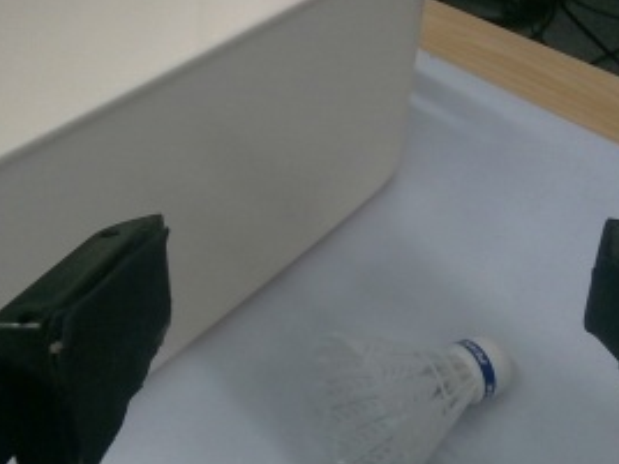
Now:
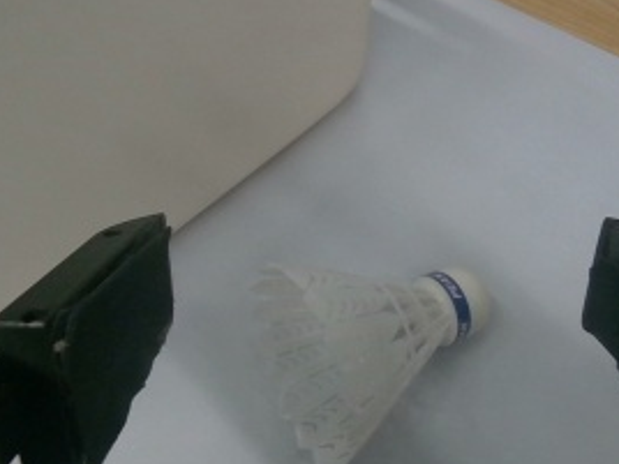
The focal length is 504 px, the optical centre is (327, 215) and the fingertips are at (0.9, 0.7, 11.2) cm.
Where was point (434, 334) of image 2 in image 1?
[465, 394]
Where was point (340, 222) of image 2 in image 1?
[381, 296]
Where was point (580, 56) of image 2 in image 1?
[588, 146]
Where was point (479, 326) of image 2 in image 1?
[503, 388]
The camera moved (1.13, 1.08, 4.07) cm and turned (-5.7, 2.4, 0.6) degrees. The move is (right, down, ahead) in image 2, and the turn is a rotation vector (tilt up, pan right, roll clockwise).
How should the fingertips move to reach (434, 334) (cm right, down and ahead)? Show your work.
Match in image 1: (465, 394)
Lens distortion: small
Corrected for the turn = (465, 394) rotated by (5.7, -2.4, -0.6) degrees = (440, 336)
Disparity in x = 440 − 434 = 6 px, too small to triangulate
Estimated depth ≈ 16.6 cm
Right of the camera = (x − centre x) × depth / focal length = (434 − 327) × 16.6 / 504 = 3.5 cm
Down from the camera = (y − centre y) × depth / focal length = (334 − 215) × 16.6 / 504 = 3.9 cm
Offset = (right, down, depth) − fingertips = (3.5, 3.9, 16.6) − (0.9, 0.7, 11.2) = (2.6, 3.2, 5.4) cm
Between the fingers? no
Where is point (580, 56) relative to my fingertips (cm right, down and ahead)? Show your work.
Match in image 1: (588, 146)
Lens distortion: small
Corrected for the turn = (588, 146) rotated by (5.7, -2.4, -0.6) degrees = (565, 93)
Disparity in y = 93 − 56 = 37 px
Pixels from centre = 93 − 215 = -122 px
Depth = (focal length × move down − pixels from centre × move ahead) / disparity = (504 × 1.08 − (-122) × 4.07) / 37 = (544.32 − (-496.54)) / 37 = 1040.86 / 37 = 28.1 cm
Right of the camera ≈ 14.3 cm
Down from the camera ≈ -9.0 cm
Offset = (right, down, depth) − fingertips = (14.3, -9.0, 28.1) − (0.9, 0.7, 11.2) = (13.4, -9.7, 16.9) cm
Between the fingers? no
